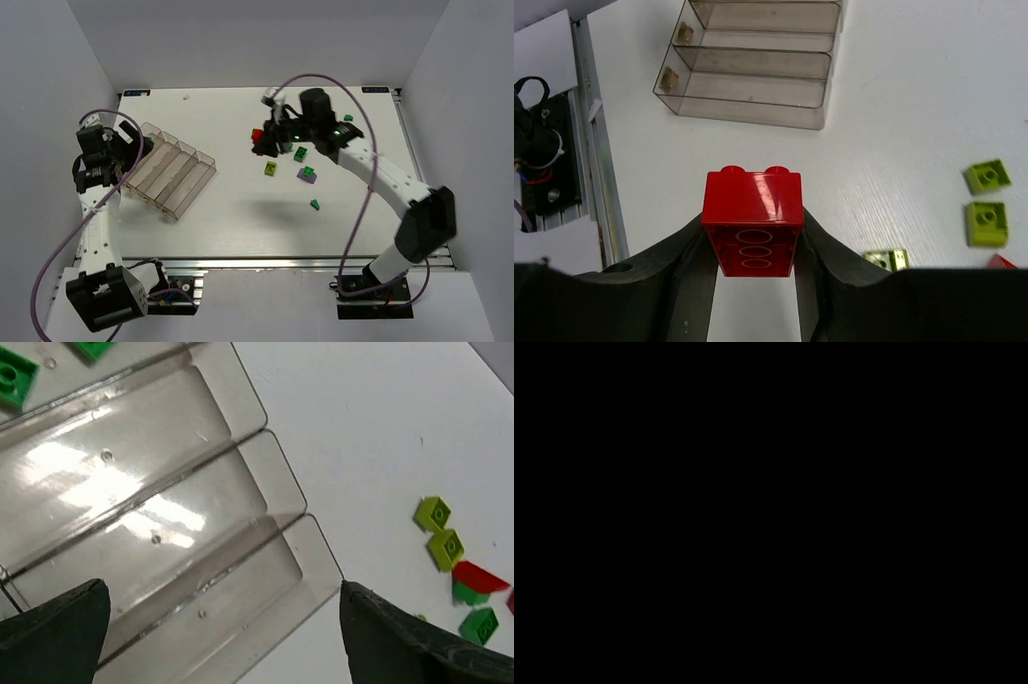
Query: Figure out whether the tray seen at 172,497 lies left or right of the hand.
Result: Left
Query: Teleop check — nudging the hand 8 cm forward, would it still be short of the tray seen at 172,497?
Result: Yes
